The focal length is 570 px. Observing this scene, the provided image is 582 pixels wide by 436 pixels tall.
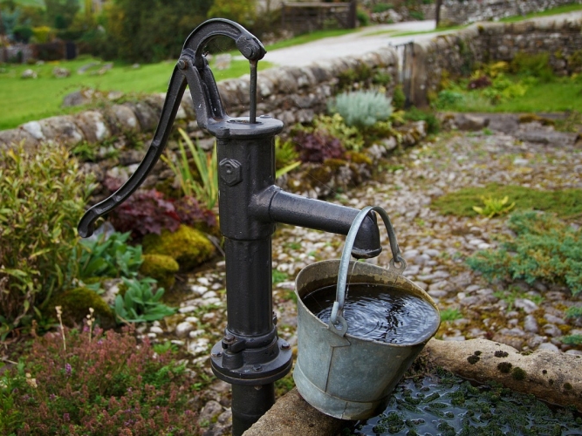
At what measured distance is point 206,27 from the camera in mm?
1815

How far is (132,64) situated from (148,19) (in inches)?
55.1

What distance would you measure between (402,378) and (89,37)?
25453mm

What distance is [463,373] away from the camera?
7.63 feet

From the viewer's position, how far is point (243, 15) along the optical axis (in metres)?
16.6

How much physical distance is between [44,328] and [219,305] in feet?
3.87

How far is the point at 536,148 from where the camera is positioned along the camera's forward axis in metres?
7.91

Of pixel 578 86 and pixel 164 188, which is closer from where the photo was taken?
pixel 164 188

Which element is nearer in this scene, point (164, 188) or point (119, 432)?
point (119, 432)

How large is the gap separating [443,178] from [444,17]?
15450 mm

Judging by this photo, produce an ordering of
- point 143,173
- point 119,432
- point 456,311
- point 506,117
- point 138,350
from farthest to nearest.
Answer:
point 506,117
point 456,311
point 138,350
point 119,432
point 143,173

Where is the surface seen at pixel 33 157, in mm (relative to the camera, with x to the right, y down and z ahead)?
(-1723, -406, 3808)

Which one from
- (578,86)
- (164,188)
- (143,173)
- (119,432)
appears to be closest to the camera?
(143,173)

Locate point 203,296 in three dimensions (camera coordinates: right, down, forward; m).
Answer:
(-0.66, 0.59, 4.34)

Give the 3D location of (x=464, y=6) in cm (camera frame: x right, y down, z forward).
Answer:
(594, -724, 1974)

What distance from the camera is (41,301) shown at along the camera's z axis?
373 cm

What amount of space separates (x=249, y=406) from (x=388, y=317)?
62cm

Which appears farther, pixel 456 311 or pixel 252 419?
pixel 456 311

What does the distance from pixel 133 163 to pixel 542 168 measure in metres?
4.80

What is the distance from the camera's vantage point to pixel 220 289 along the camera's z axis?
446 cm

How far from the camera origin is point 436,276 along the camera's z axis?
14.5 feet

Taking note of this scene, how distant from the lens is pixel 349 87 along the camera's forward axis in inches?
319

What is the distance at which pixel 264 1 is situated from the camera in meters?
19.6
